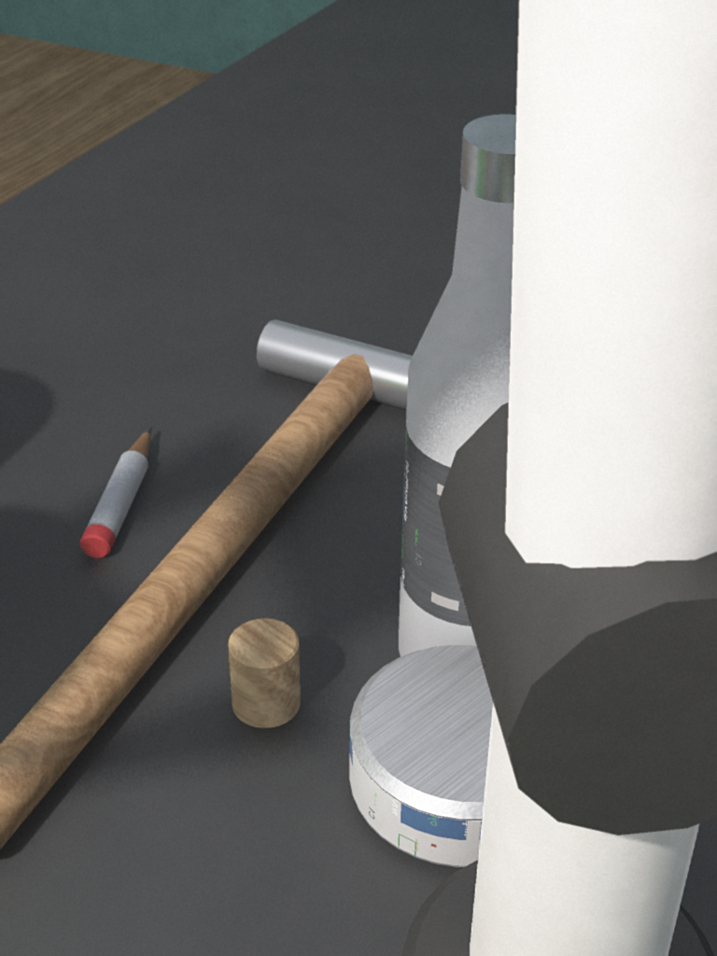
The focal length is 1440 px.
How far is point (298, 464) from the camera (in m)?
0.674
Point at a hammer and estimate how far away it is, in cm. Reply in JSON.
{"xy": [197, 556], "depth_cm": 61.5}
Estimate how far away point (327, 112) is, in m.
1.031
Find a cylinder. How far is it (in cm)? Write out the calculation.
Location: (264, 672)
Edges: (263, 619), (265, 727)
Span in pixels = √((265 − 263)² + (727 − 619)²) = 108 px
Real span ≈ 4.3 cm
Distance from the camera = focal length × real span / span in pixels = 1440 × 4.3 / 108 = 57.3 cm
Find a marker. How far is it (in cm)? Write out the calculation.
Location: (117, 499)
Edges: (108, 485), (134, 497)
Span in pixels = √((134 − 108)² + (497 − 485)²) = 29 px
Real span ≈ 1.3 cm
Distance from the camera = focal length × real span / span in pixels = 1440 × 1.3 / 29 = 64.6 cm
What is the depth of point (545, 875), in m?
0.377
